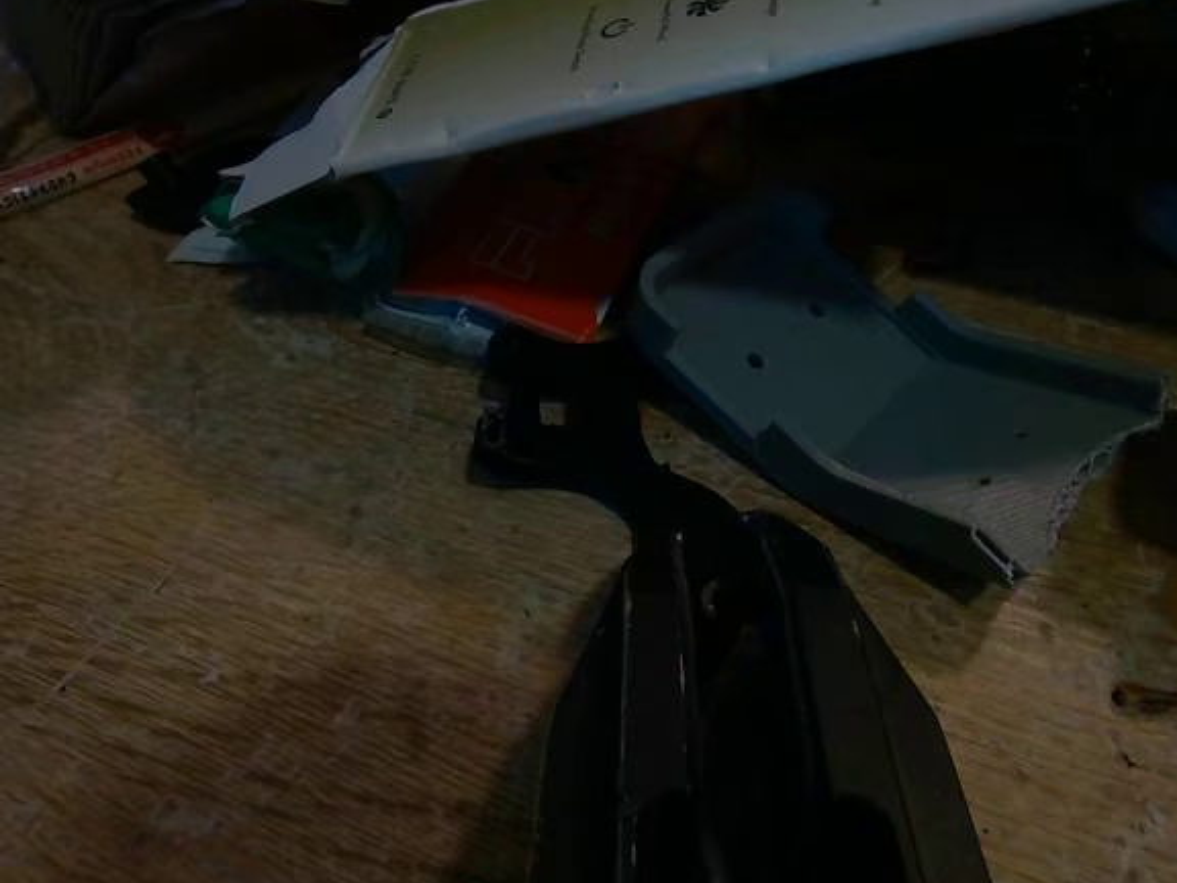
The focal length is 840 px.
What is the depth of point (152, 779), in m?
0.105
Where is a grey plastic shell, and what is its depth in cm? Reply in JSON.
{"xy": [902, 401], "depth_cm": 14.3}
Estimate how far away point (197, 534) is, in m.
0.132
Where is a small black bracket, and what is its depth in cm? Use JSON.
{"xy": [536, 405], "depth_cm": 14.5}
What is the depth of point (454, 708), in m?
0.111
